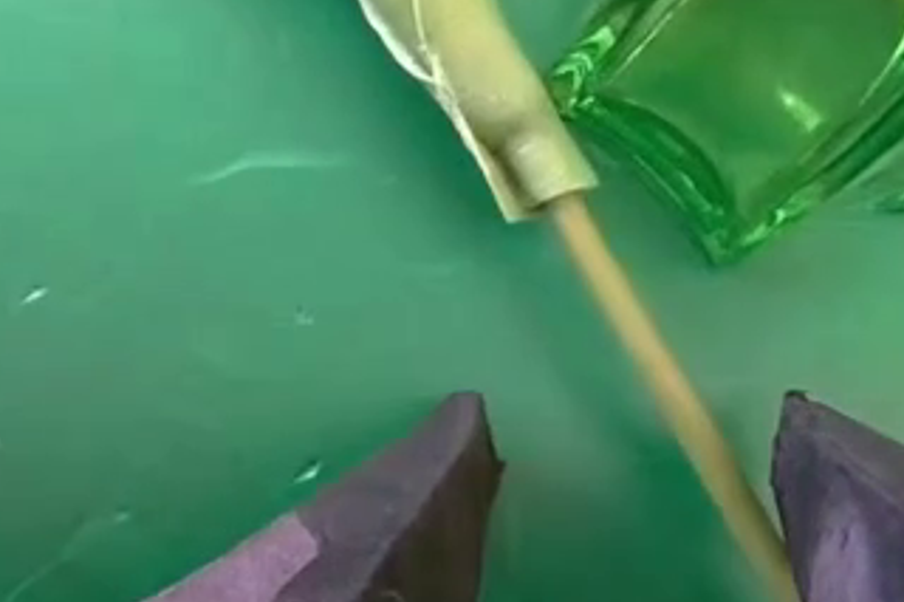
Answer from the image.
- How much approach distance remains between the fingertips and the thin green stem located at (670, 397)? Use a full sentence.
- Depth-wise, along the approach, the thin green stem located at (670, 397) lies in front of the fingers by 0.5 centimeters.
